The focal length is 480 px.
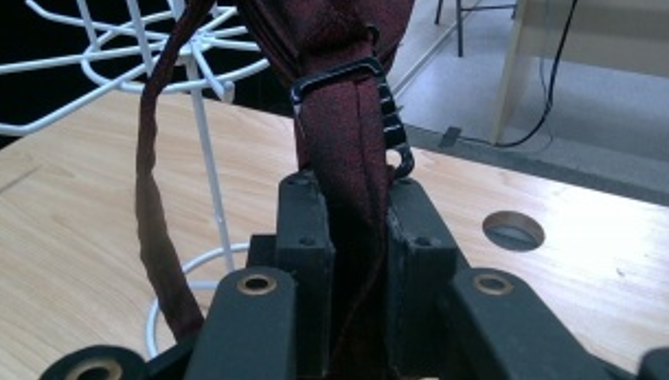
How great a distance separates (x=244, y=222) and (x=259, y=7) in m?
0.34

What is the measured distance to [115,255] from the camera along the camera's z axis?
39.5cm

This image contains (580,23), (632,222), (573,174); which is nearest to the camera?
(632,222)

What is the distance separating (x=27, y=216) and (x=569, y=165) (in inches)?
59.72

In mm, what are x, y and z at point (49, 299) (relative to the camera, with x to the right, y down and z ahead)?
(-223, 86, 360)

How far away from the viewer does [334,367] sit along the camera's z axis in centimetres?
9.2

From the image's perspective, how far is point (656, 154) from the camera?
156.0 centimetres

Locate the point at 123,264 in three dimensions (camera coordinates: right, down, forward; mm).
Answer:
(-175, 62, 386)

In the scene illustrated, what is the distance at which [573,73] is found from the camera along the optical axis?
6.558ft

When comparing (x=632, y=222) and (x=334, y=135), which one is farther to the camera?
(x=632, y=222)

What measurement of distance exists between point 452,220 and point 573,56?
117.7 cm

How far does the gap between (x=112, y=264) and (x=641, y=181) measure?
1541 mm

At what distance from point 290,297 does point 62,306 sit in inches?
14.11

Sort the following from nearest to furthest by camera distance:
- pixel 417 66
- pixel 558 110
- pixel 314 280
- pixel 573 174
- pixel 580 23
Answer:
1. pixel 314 280
2. pixel 580 23
3. pixel 573 174
4. pixel 558 110
5. pixel 417 66

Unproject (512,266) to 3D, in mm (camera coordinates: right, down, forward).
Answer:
(137, 59, 377)

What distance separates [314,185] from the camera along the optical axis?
0.318 ft

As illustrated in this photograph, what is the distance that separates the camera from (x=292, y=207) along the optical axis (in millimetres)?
89

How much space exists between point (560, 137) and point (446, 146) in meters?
0.39

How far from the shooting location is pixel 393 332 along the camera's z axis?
82 mm

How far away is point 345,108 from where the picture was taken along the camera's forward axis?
9.1 centimetres

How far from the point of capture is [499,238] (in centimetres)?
40.6

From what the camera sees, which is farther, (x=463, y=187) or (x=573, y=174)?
(x=573, y=174)

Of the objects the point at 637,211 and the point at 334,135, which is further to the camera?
the point at 637,211
